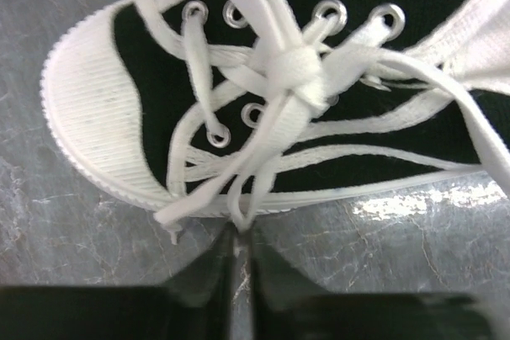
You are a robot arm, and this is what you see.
- Tell me the distance from the viewpoint to the shoe located at [284, 118].
- 8.5 cm.
- Relative to my gripper, is the shoe located at [284, 118] on the left or the right?
- Right.
